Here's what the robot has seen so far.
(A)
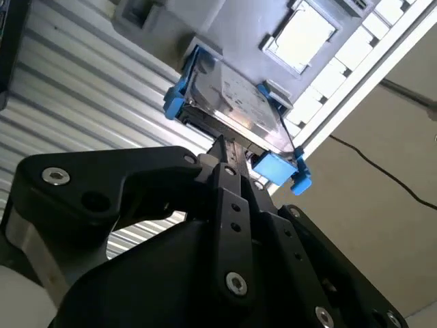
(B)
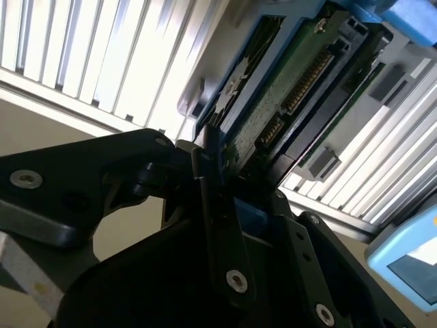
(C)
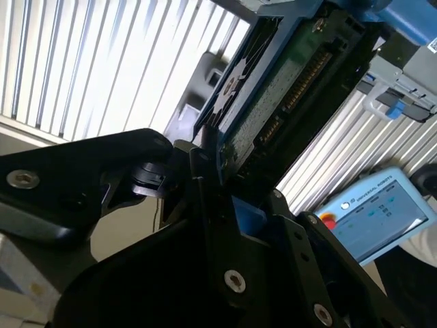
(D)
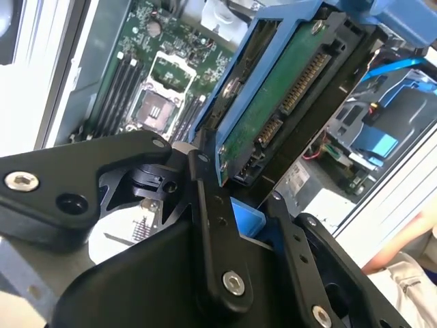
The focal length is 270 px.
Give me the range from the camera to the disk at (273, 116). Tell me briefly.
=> The camera is 114 millimetres from the disk at (273, 116).
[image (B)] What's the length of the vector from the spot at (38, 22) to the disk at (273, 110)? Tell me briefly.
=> That's roughly 275 millimetres.
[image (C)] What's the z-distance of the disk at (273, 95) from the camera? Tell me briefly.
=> Somewhere near 119 millimetres.
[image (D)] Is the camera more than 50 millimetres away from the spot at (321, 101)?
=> yes
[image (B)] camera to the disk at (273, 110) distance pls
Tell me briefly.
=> About 119 millimetres from the camera.
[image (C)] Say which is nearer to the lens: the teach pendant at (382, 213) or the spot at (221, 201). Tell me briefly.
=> Looks like the spot at (221, 201).
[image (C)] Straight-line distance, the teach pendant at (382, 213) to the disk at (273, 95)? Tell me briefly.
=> Looks like 572 millimetres.
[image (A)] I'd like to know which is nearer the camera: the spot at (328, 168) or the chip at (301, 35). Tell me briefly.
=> It's the chip at (301, 35).
